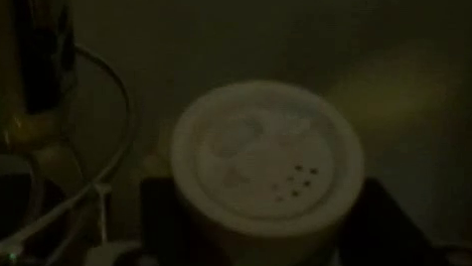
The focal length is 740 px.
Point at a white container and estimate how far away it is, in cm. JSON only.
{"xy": [267, 150], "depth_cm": 16.0}
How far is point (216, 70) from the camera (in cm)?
35.9
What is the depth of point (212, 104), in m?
0.168
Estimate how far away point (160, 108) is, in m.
0.390
